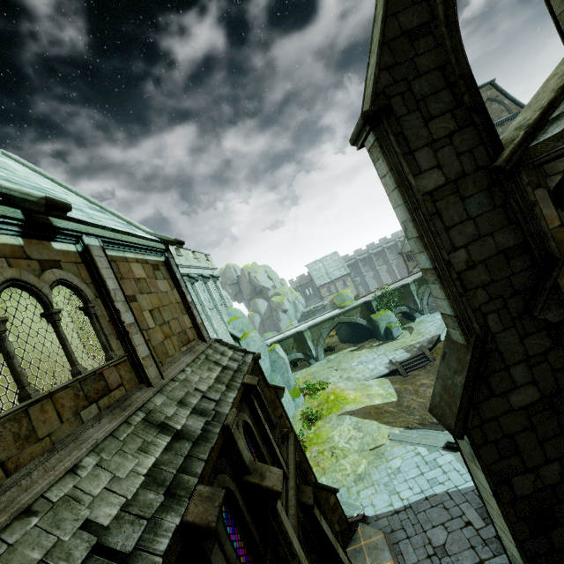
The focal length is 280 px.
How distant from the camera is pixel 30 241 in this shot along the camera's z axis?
520 centimetres

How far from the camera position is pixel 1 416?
11.6 feet

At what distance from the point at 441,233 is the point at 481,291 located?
1.40 m

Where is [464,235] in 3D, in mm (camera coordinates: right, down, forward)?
(3620, -916, 5582)

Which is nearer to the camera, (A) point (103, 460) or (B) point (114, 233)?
(A) point (103, 460)

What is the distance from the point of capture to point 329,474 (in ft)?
55.4

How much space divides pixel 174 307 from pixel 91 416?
5.16 meters

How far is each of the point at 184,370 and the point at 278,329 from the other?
5887 cm

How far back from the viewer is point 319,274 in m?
69.5

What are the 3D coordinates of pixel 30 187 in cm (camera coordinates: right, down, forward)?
(-652, -246, 731)

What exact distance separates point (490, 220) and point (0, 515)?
846 cm

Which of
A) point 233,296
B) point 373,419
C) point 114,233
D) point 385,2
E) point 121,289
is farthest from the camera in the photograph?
point 233,296

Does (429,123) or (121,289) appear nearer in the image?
(429,123)

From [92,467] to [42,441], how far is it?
2.54 feet

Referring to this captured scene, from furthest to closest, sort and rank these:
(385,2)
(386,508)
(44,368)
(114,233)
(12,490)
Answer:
(386,508) > (44,368) > (114,233) > (385,2) > (12,490)

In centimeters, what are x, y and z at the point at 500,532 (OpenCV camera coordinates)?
(500, 575, 647)

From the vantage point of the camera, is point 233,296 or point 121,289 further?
point 233,296

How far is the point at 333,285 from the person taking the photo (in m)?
67.9

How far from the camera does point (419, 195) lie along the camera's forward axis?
18.1 ft

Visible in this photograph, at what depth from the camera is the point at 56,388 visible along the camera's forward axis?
438cm

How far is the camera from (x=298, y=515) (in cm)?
847

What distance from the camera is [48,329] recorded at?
499 cm

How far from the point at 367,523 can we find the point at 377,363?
1697 centimetres
